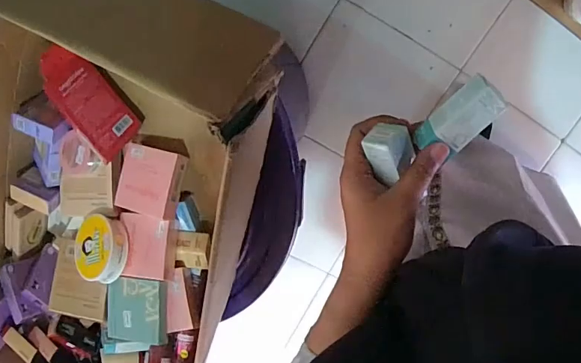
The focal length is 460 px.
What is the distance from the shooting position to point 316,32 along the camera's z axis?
946 mm

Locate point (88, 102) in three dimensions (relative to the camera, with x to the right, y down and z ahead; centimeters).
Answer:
(-25.7, -9.5, 52.4)

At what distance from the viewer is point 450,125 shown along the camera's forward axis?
327 millimetres

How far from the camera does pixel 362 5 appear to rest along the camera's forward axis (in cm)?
90.4

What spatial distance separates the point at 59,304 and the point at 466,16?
0.896 metres

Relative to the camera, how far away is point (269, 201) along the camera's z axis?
0.605 meters

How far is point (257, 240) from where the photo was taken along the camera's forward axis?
2.064 feet

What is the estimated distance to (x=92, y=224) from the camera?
56.7cm

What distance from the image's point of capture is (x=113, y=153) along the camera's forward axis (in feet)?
1.790

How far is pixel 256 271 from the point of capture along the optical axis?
0.652m

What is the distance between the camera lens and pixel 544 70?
2.890 feet

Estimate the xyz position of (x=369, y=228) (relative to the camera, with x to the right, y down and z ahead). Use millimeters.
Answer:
(59, 35, 340)

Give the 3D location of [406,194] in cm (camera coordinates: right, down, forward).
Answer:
(8.6, 1.0, 33.3)

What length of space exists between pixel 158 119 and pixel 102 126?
77 mm
